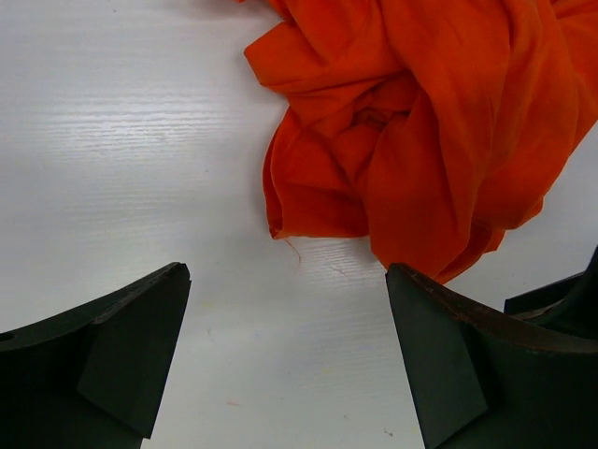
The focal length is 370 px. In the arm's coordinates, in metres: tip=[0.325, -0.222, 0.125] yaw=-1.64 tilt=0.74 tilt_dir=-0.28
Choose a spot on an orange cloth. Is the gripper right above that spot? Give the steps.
Orange cloth: at (439, 114)
Spot straight below the gripper: (264, 226)
Offset right in the picture ≈ 0.077 m
Offset up in the picture ≈ 0.065 m
Picture right, in the arm's axes = (cos(yaw), sin(yaw)) = (cos(-1.64), sin(-1.64)) = (-0.069, -0.998)
Picture up, in the arm's axes = (-sin(yaw), cos(yaw)) = (0.998, -0.069)
Move = offset right × picture right + offset up × picture up = 0.077 × (-0.069, -0.998) + 0.065 × (0.998, -0.069) = (0.060, -0.081) m
New position = tip + move = (0.325, -0.222) + (0.060, -0.081) = (0.385, -0.303) m
Distance to move = √(0.060² + (-0.081)²) = 0.101 m
Lined up (within 0.02 m)? 0.101 ≥ 0.02, so no
